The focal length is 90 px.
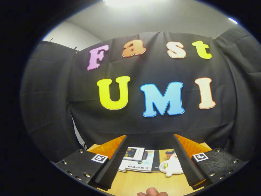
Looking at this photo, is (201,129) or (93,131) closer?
(201,129)

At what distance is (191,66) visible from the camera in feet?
1.946

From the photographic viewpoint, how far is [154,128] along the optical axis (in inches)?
27.70

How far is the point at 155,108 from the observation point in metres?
0.714

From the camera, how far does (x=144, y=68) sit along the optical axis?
73.6cm

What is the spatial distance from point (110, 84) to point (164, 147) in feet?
2.811

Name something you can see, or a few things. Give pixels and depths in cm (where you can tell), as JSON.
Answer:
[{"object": "desk", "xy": [137, 182]}, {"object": "plush toy", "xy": [171, 165], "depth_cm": 32.3}]

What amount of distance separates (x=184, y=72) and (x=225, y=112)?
569mm

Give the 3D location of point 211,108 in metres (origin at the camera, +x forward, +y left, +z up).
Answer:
(0.524, -0.673, -0.092)

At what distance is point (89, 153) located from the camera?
74mm

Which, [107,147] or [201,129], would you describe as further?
[201,129]

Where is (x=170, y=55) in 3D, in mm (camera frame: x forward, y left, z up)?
(657, -330, 443)

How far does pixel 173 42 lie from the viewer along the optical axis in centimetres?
63.9

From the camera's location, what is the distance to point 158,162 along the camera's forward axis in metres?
0.434

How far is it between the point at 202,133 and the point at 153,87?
0.659 metres

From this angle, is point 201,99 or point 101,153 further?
point 201,99

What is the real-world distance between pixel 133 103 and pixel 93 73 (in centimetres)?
59.8

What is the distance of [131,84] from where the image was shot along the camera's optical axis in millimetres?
772
